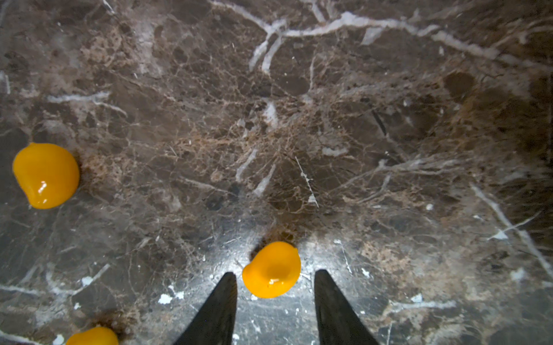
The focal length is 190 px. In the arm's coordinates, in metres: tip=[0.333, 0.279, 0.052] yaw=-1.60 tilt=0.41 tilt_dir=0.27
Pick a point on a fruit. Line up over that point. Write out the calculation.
Fruit: pixel (271, 269)
Spot straight below the gripper: (278, 259)
Offset right in the image: about -0.004 m
Offset up in the image: about -0.006 m
Image right, in the arm's axes = (cos(yaw), sin(yaw)) = (cos(-1.60), sin(-1.60)) = (-0.029, -1.000)
Image up, in the arm's axes = (-sin(yaw), cos(yaw)) = (1.000, -0.029)
Move = offset right * image right + offset up * image up = -0.004 * (-0.029, -1.000) + (-0.006) * (1.000, -0.029) = (-0.006, 0.004) m
Target = tip + move = (0.333, 0.279) + (-0.006, 0.004) = (0.327, 0.283) m
Length of the move = sqrt((-0.006)^2 + 0.004^2) = 0.007 m
Lined up before the move (within 0.02 m)? 0.007 < 0.02, so yes
